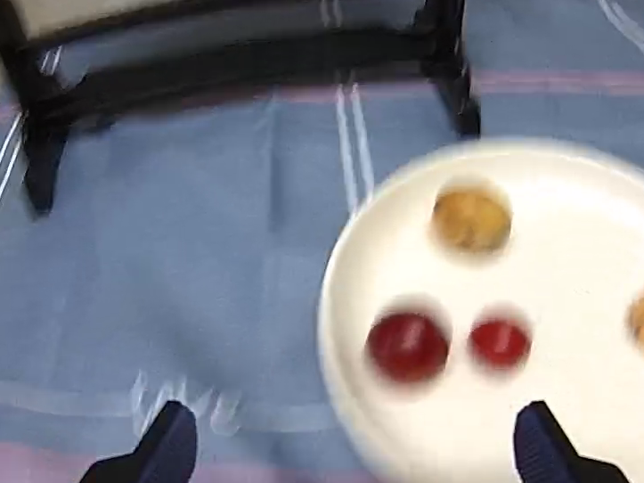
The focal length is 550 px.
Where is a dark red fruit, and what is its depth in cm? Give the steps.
Location: (409, 347)
Opposite edges: (387, 316), (429, 379)
Apparent size = sqrt((429 - 387)^2 + (379 - 316)^2) = 76 px
True size: about 3.6 cm
Distance = focal length * true size / apparent size = 550 * 3.6 / 76 = 26.1 cm
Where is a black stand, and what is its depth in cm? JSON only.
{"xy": [429, 50], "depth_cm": 41.7}
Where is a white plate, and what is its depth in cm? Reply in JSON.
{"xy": [598, 232], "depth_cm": 32.5}
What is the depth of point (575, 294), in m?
0.302
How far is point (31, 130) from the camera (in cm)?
36.2
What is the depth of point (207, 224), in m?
0.346
